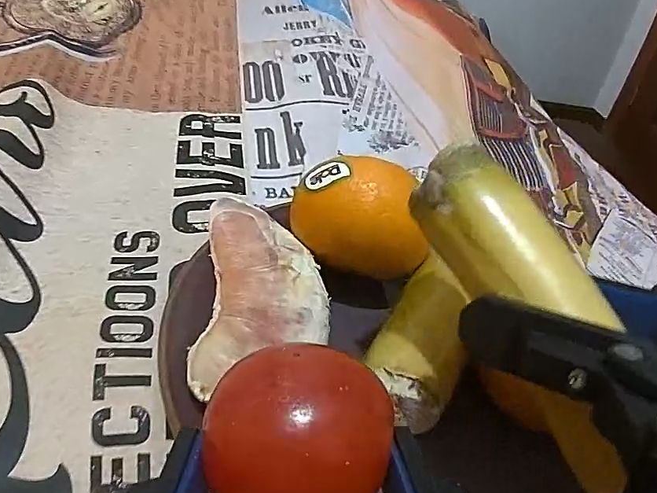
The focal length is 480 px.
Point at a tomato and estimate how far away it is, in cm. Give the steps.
Position in the image: (298, 421)
Edge pixels: (203, 439), (391, 439)
Apparent span = 391 − 203 = 188 px
True span ≈ 4.3 cm
Distance = focal length × true span / apparent span = 480 × 4.3 / 188 = 11.0 cm
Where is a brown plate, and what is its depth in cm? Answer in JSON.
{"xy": [512, 475], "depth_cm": 17.2}
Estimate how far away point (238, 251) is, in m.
0.192
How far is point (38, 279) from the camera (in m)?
0.204
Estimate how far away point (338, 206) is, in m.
0.186
